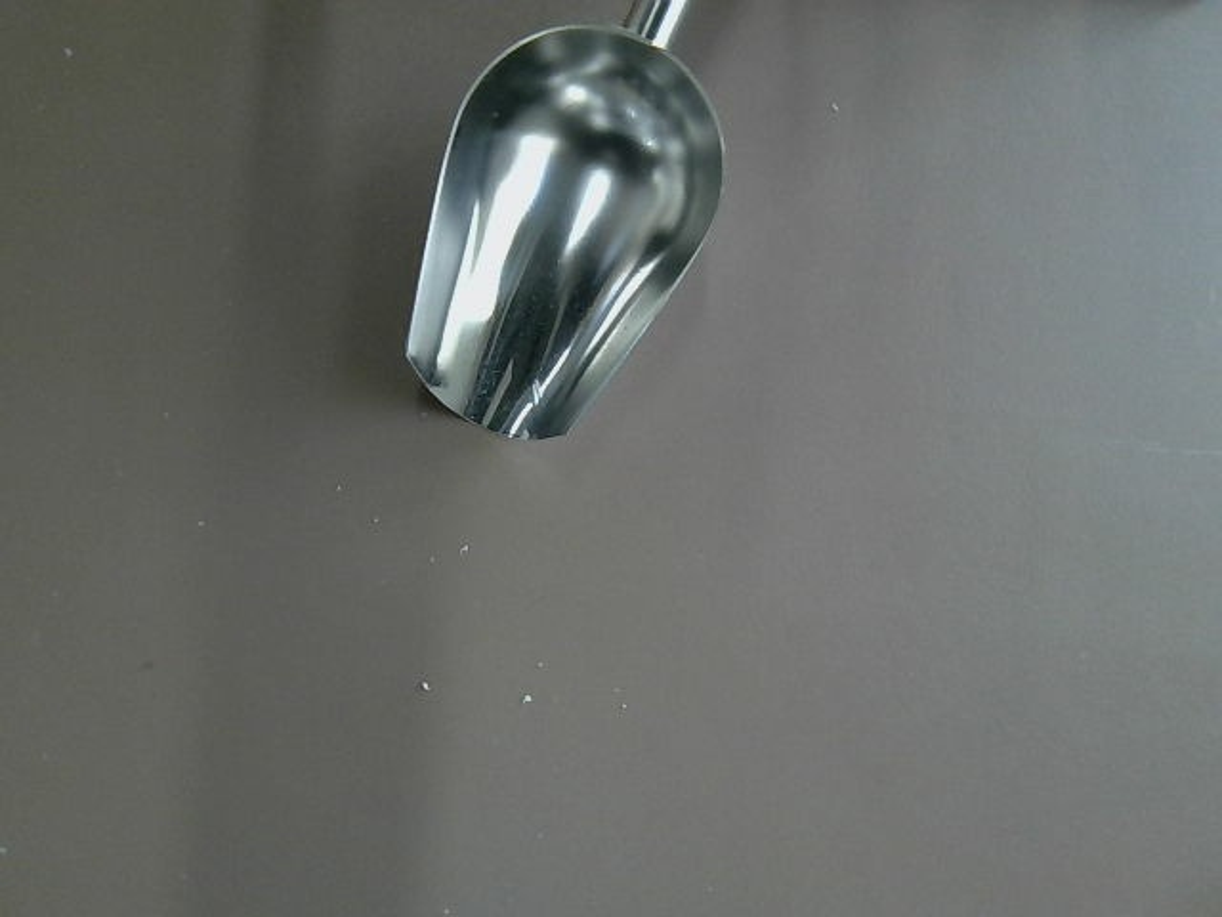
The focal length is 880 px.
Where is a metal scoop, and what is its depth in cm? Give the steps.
Location: (564, 232)
Edge pixels: (440, 173), (699, 247)
Apparent size = √((699 - 440)² + (247 - 173)²) = 269 px
Real size ≈ 9.4 cm
Depth = focal length × real size / apparent size = 880 × 9.4 / 269 = 30.8 cm
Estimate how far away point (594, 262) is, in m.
0.319
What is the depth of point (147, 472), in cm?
33.8
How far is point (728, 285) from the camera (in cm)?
34.7
